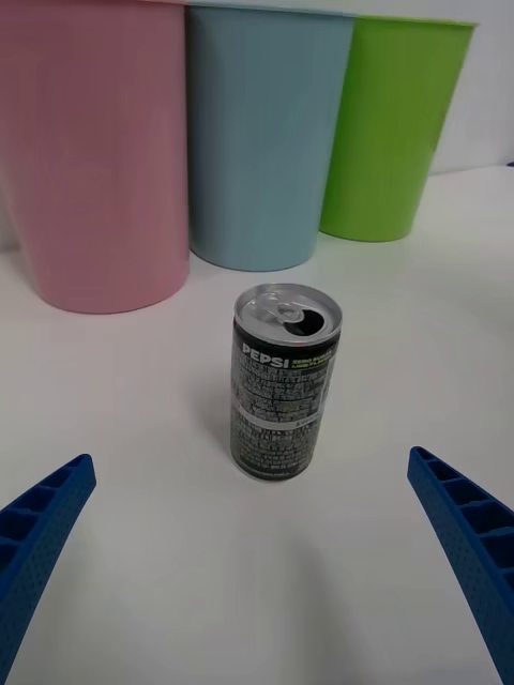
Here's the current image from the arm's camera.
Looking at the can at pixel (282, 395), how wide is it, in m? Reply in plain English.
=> From the image, the width of the can at pixel (282, 395) is estimated at 0.050 meters.
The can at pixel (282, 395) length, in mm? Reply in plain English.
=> The longest measurement of the can at pixel (282, 395) is around 111 millimeters.
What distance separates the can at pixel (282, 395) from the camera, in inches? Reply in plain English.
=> The distance between the lens and the can at pixel (282, 395) is 7.9 inches.
